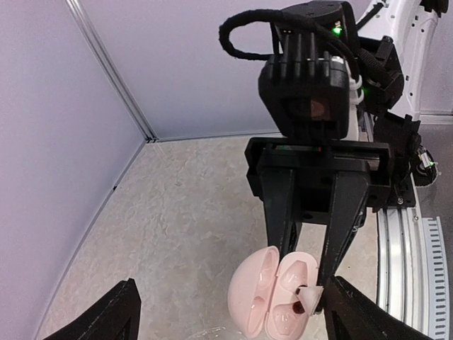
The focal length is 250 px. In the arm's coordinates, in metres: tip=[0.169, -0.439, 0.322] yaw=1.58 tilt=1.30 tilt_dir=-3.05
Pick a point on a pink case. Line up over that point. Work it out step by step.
Pink case: pixel (263, 297)
Going straight down, the gripper lands at: (238, 302)
Gap right in the picture ≈ 0.010 m
Gap up in the picture ≈ 0.003 m
Picture right, in the arm's axes = (cos(yaw), sin(yaw)) = (cos(1.58), sin(1.58)) = (-0.009, 1.000)
Picture up, in the arm's axes = (-sin(yaw), cos(yaw)) = (-1.000, -0.009)
Move = gap right · picture right + gap up · picture up = 0.010 · (-0.009, 1.000) + 0.003 · (-1.000, -0.009) = (-0.003, 0.010) m
Target = tip + move = (0.169, -0.439) + (-0.003, 0.010) = (0.166, -0.429) m
Distance to move = √((-0.003)² + 0.010²) = 0.010 m
Lined up before moving (within 0.02 m)? 0.010 < 0.02, so yes
